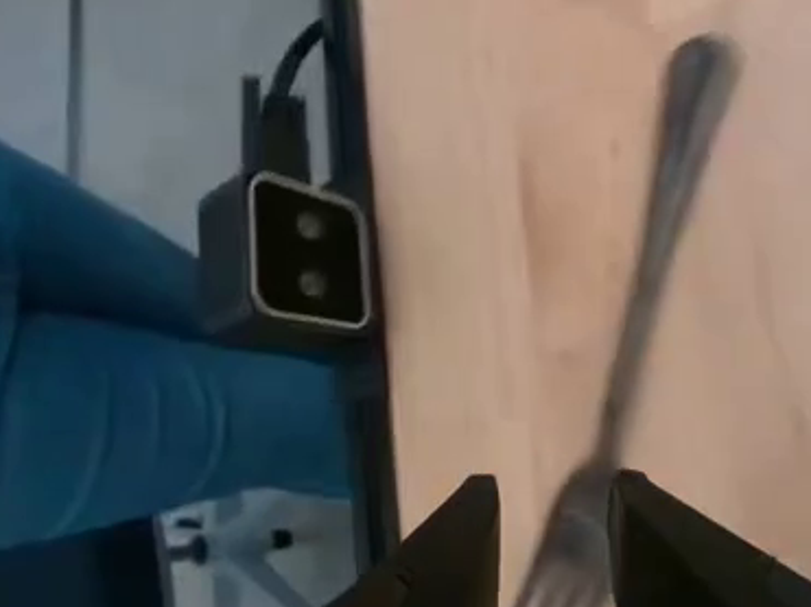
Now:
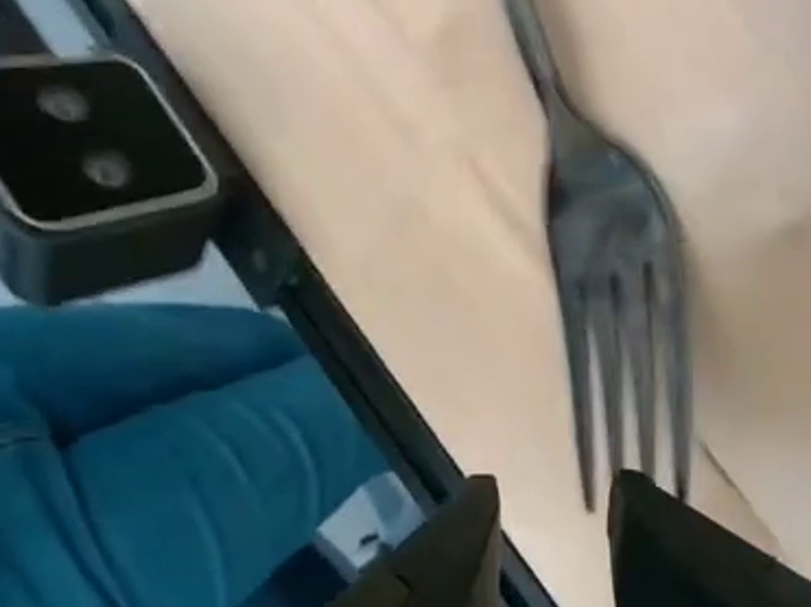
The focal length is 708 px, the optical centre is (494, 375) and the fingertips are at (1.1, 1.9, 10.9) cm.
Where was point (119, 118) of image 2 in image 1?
[332, 251]
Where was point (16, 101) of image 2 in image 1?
[286, 214]
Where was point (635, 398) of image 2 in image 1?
out of view
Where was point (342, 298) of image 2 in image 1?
[396, 430]
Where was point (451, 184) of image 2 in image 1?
[514, 433]
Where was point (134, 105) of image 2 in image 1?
[344, 245]
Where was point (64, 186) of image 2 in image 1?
[284, 285]
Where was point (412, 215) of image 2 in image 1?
[478, 427]
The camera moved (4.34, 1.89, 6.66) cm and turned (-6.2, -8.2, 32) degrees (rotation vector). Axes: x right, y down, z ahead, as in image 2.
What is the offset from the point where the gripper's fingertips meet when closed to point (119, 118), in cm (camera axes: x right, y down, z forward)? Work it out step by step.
In image 1: (332, 251)
Lens distortion: small
With the camera's turn undone = (332, 251) rotated by (6.2, 8.2, -32) degrees = (368, 256)
Shift in x = 368 - 119 = 249 px
Pixels from centre = 368 - 494 = -126 px
Depth = (focal length * move right - pixels from centre * move ahead) / shift = (708 * 4.34 - (-126) * 6.66) / 249 = (3072.72 - (-839.16)) / 249 = 3911.88 / 249 = 15.7 cm
Right of the camera = (x - centre x) * depth / focal length = (119 - 494) * 15.7 / 708 = -8.3 cm
Down from the camera = (y - centre y) * depth / focal length = (118 - 375) * 15.7 / 708 = -5.7 cm
Offset = (right, down, depth) - fingertips = (-8.3, -5.7, 15.7) - (1.1, 1.9, 10.9) = (-9.4, -7.6, 4.8) cm
Between the fingers? no
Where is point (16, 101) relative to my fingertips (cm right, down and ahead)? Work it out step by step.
In image 1: (286, 214)
Lens distortion: small
With the camera's turn undone = (286, 214) rotated by (6.2, 8.2, -32) degrees = (312, 250)
Shift in x = 312 - 16 = 296 px
Pixels from centre = 312 - 494 = -182 px
Depth = (focal length * move right - pixels from centre * move ahead) / shift = (708 * 4.34 - (-182) * 6.66) / 296 = (3072.72 - (-1212.12)) / 296 = 4284.84 / 296 = 14.5 cm
Right of the camera = (x - centre x) * depth / focal length = (16 - 494) * 14.5 / 708 = -9.8 cm
Down from the camera = (y - centre y) * depth / focal length = (101 - 375) * 14.5 / 708 = -5.6 cm
Offset = (right, down, depth) - fingertips = (-9.8, -5.6, 14.5) - (1.1, 1.9, 10.9) = (-10.9, -7.5, 3.6) cm
Between the fingers? no
